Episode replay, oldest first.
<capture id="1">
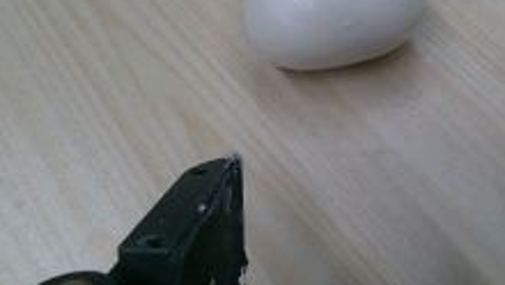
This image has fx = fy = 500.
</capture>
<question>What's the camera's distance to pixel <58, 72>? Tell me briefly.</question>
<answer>Roughly 6.7 inches.</answer>
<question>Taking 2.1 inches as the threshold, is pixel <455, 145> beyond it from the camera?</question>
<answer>yes</answer>
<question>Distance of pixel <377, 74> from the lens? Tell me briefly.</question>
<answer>Close to 5.9 inches.</answer>
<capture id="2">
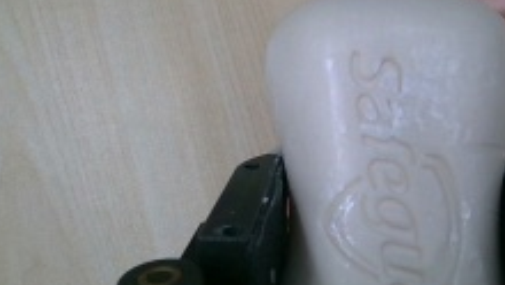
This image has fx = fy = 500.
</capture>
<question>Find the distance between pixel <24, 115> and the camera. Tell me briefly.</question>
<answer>Somewhere near 7.2 inches.</answer>
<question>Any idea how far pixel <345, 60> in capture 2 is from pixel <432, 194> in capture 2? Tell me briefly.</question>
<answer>Best guess: 0.9 inches.</answer>
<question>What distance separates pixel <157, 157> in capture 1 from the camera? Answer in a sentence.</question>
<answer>It's 5.9 inches away.</answer>
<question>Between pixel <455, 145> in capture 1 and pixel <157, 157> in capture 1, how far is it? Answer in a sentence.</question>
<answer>It comes to 3.4 inches.</answer>
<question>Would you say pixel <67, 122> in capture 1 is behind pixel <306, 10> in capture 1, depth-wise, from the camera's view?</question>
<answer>yes</answer>
